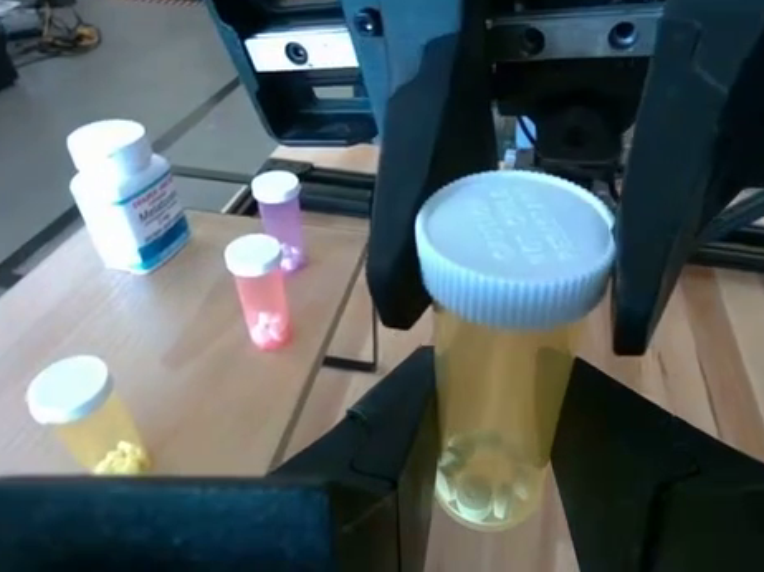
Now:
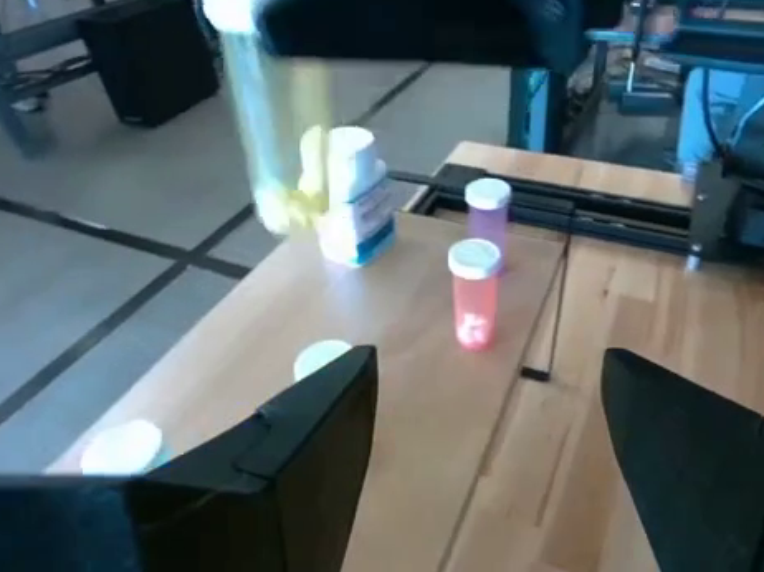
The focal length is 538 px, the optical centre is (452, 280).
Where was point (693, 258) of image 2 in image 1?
hidden
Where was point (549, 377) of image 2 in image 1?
[375, 367]
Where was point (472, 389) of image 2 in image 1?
[264, 389]
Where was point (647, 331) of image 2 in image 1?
hidden
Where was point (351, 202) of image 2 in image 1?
[122, 203]
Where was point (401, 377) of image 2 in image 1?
[186, 386]
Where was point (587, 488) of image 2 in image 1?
hidden
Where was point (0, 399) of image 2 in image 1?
out of view
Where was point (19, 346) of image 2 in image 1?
out of view
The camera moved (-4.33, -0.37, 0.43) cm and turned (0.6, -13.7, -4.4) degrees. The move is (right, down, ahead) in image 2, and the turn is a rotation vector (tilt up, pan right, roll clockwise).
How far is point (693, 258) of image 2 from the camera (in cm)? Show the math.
Same point in image 1: hidden, so can't triangulate
Estimated depth ≈ 57.4 cm
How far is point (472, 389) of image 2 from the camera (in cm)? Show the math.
Same point in image 1: (264, 389)
Lens distortion: small
With the camera's turn undone = (264, 389) rotated by (-0.6, 13.7, 4.4) degrees = (392, 380)
Parallax in x = 392 − 472 = -80 px
Pixels from centre = 392 − 452 = -60 px
Depth = (focal length × move right − pixels from centre × move ahead) / parallax = (538 × (-4.33) − (-60) × 0.43) / (-80) = (-2329.54 − (-25.8)) / (-80) = -2303.74 / (-80) = 28.8 cm
